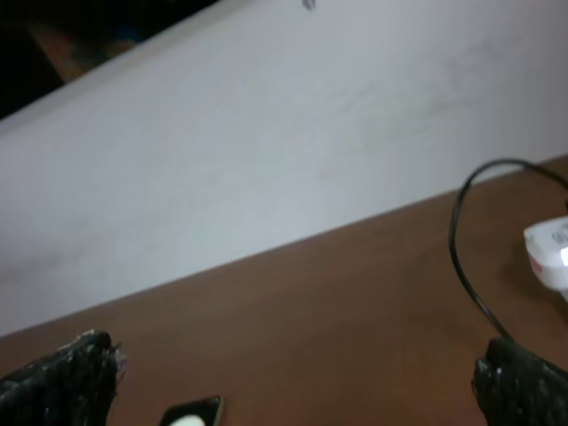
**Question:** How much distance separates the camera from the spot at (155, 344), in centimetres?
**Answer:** It's about 56.5 centimetres away.

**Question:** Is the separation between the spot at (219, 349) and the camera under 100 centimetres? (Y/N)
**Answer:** Y

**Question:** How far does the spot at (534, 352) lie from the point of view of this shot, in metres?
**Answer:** Approximately 0.297 metres.

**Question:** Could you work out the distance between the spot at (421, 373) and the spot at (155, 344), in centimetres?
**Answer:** That's roughly 39.1 centimetres.

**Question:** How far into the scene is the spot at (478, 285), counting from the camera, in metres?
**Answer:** Depth: 0.390 metres.

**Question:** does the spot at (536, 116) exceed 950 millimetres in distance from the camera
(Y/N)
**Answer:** N

